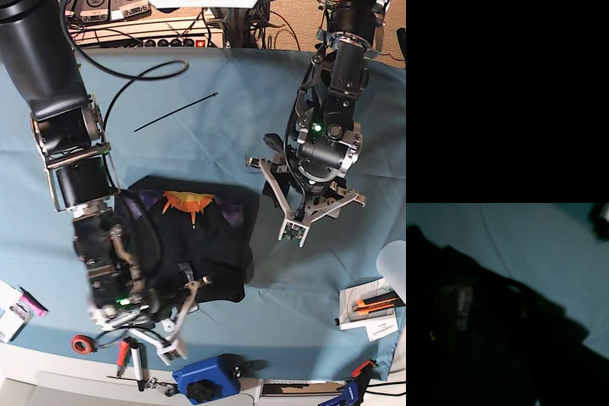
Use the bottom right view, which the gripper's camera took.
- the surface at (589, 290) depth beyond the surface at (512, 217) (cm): 4.2
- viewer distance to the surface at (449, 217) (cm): 20.2
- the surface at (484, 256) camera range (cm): 22.1
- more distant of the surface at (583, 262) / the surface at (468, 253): surface at (583, 262)
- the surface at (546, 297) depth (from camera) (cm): 25.1
